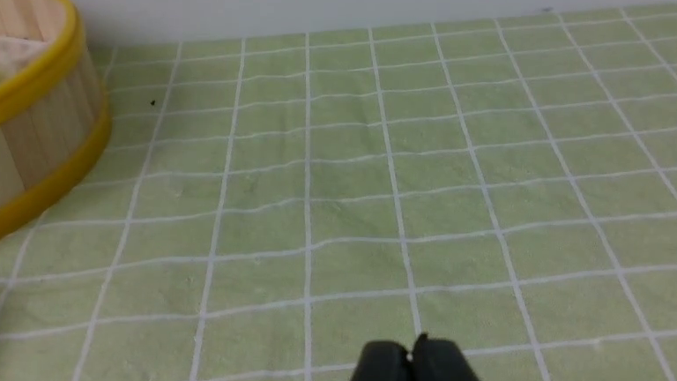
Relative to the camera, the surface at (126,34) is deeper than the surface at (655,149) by 18.7 cm.
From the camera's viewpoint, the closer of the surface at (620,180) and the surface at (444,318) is the surface at (444,318).
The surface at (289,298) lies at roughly 36.3 cm from the camera.
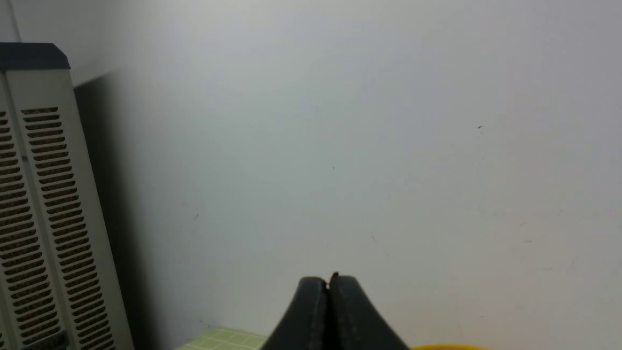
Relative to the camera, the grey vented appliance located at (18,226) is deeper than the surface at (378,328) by 100.9 cm.
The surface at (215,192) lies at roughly 106.9 cm from the camera.
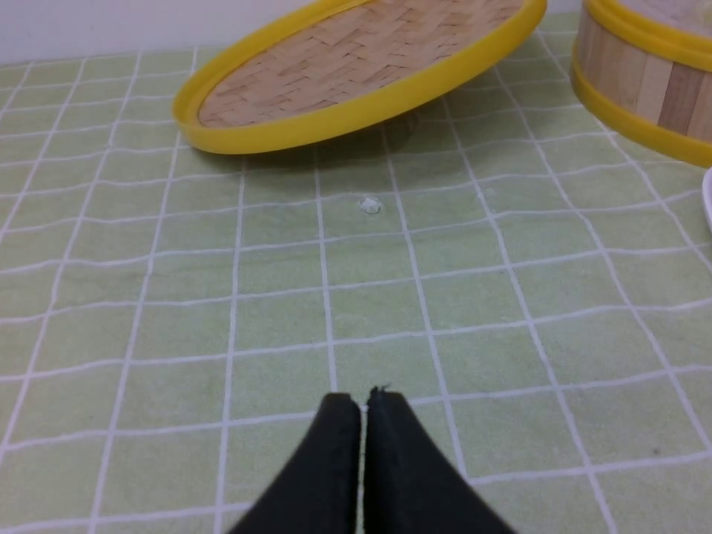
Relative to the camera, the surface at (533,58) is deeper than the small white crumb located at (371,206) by 13.3 cm.
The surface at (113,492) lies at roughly 26.3 cm from the camera.
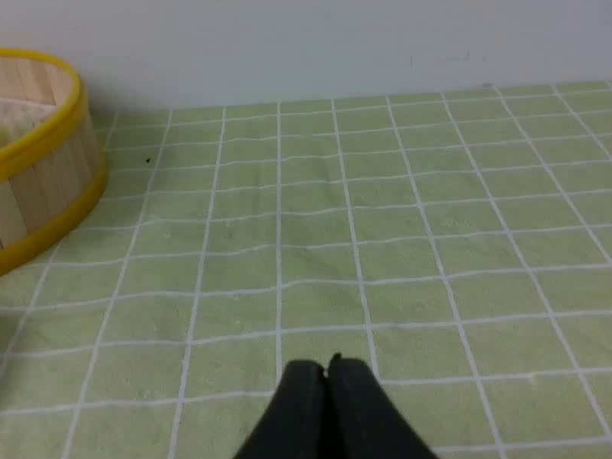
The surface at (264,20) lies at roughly 57.6 cm from the camera.
